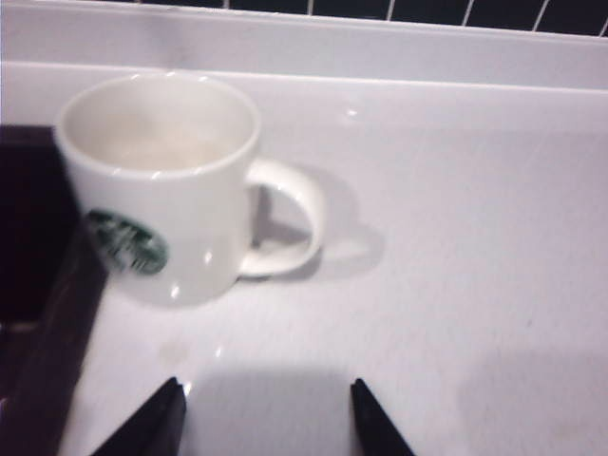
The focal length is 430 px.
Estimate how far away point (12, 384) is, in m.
0.187
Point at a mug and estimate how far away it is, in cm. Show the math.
Pixel: (159, 149)
Edges: (155, 74), (230, 285)
Apparent size = √((230 - 155)² + (285 - 74)²) = 224 px
Actual size ≈ 11.4 cm
Depth = focal length · actual size / apparent size = 430 · 11.4 / 224 = 21.9 cm
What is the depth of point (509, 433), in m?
0.195
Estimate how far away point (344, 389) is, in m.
0.203
